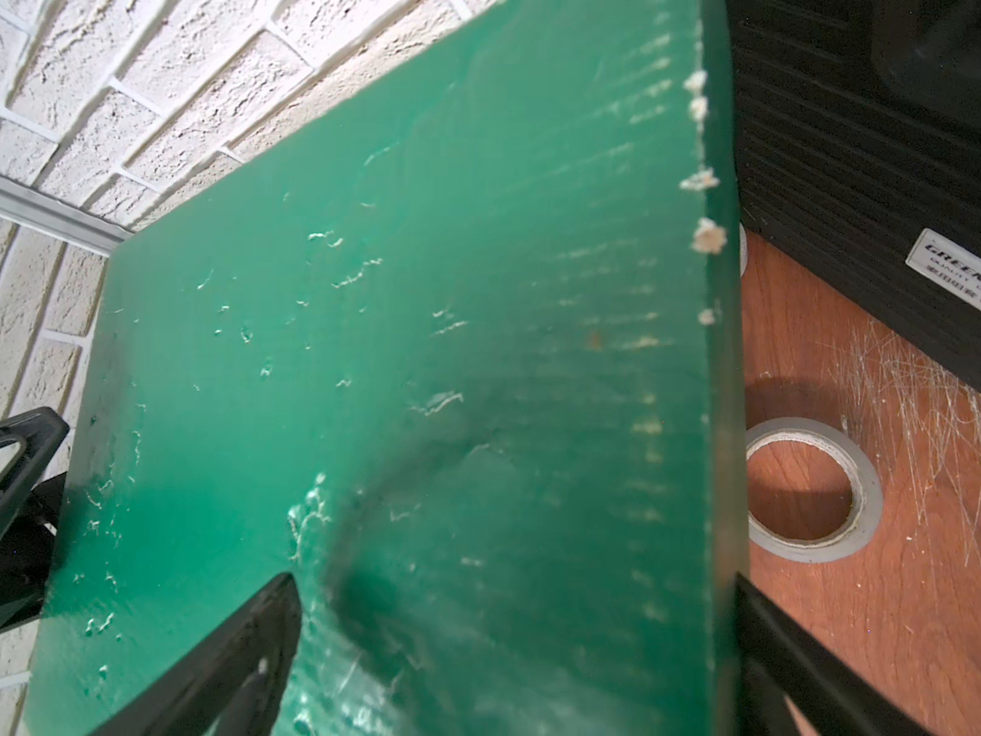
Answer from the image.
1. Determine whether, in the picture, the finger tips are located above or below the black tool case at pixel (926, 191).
Below.
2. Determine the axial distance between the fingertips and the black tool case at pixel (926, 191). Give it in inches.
5.9in.
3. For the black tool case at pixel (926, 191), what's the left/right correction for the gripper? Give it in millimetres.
Right 197mm.
